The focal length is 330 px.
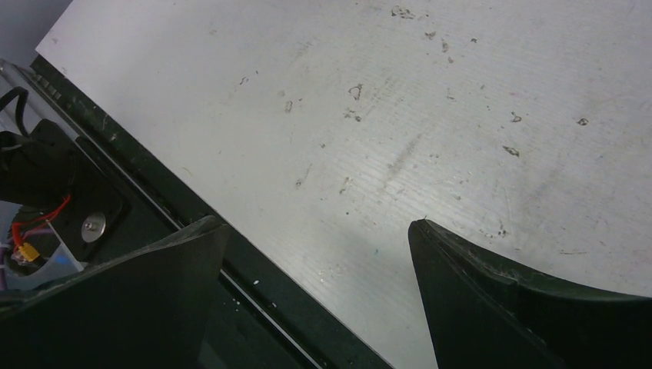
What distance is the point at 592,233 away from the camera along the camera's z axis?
18.9 cm

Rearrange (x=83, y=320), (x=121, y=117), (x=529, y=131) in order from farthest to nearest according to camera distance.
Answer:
(x=121, y=117) → (x=529, y=131) → (x=83, y=320)

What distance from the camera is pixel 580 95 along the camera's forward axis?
21.2 centimetres

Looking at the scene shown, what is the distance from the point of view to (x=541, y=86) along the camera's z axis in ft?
0.729

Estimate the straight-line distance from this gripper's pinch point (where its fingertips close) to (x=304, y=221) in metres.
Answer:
0.103

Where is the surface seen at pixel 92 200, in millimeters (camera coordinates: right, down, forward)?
(-227, 16, 324)

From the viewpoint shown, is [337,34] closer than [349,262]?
No

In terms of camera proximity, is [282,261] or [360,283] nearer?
[360,283]

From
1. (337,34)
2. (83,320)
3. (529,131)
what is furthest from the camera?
(337,34)

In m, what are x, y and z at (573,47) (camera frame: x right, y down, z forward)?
(0.169, -0.092, 0.223)

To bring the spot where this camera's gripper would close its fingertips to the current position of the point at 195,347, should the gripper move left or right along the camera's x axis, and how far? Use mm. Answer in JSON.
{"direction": "left", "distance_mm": 42}

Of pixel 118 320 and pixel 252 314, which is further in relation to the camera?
pixel 252 314

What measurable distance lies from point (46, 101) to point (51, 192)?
0.178m

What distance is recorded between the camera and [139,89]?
1.198 ft

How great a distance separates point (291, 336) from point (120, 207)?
0.204 metres

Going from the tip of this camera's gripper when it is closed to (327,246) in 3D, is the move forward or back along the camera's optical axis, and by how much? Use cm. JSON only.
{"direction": "forward", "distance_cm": 9.0}

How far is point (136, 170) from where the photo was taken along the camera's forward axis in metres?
0.335

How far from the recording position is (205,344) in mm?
248

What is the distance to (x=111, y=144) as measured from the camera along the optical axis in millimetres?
361

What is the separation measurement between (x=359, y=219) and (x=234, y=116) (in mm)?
154

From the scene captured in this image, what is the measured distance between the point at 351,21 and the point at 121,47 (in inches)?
11.44

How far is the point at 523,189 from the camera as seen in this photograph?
207 mm

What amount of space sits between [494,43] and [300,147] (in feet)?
0.540

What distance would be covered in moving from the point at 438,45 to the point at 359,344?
225 mm

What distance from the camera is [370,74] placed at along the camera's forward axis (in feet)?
0.886

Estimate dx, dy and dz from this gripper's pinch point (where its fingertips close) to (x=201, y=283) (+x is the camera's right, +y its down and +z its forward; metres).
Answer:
(-0.041, 0.018, -0.029)

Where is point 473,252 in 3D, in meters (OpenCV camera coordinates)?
(0.045, 0.021, 0.100)
